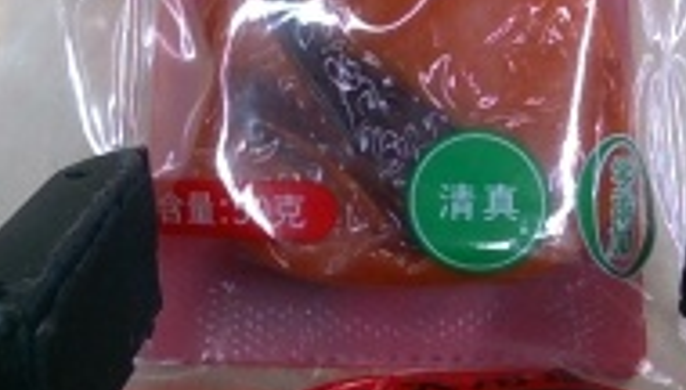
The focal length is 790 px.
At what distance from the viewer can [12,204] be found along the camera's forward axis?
0.12m

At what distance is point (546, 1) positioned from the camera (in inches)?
3.48

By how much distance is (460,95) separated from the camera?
0.09m

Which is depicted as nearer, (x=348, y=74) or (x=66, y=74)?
(x=348, y=74)

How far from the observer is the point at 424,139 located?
0.08m

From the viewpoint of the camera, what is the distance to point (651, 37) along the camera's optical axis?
0.11 metres

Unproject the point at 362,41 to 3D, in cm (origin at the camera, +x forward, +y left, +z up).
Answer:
(8.7, -0.2, 1.7)

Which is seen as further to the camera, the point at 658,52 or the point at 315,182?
the point at 658,52

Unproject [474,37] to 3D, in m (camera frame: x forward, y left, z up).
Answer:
(0.087, -0.015, 0.018)

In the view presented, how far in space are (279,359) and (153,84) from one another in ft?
0.12

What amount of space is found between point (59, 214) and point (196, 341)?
23 mm

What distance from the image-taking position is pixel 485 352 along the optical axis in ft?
0.29

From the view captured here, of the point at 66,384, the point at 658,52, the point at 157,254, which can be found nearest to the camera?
the point at 66,384

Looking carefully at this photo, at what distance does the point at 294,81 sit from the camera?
87 millimetres

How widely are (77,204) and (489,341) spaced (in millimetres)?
47

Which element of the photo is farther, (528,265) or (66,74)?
(66,74)

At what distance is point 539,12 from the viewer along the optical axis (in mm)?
88

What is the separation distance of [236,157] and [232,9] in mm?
18

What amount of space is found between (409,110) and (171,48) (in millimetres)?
30

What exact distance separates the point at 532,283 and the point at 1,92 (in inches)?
3.50

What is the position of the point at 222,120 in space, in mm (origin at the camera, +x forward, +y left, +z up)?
(87, 13, 8)

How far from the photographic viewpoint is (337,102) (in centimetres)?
8.6

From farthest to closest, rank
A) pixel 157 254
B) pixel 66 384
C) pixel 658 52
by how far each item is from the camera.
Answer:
pixel 658 52
pixel 157 254
pixel 66 384
